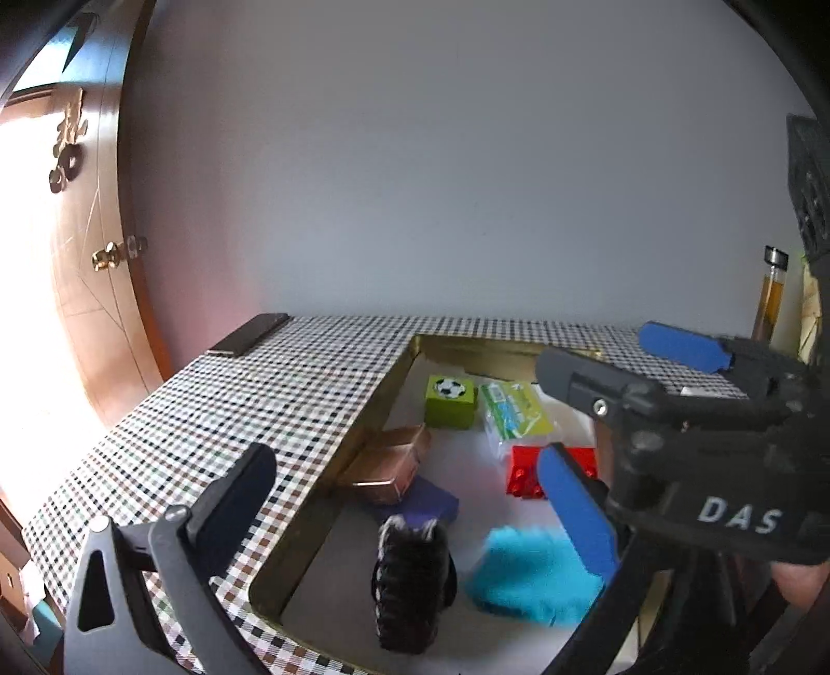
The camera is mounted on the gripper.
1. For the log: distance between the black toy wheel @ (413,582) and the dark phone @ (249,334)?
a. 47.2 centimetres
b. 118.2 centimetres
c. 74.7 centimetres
a
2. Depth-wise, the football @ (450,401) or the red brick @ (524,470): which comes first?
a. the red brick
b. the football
a
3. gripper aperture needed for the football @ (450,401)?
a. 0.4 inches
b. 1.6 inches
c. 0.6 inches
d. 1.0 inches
b
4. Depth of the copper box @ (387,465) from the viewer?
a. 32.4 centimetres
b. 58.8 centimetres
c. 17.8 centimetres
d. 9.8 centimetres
c
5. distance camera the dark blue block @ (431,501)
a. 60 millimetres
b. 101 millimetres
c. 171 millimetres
c
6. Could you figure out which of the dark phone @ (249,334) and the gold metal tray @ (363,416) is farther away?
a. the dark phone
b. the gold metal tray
a
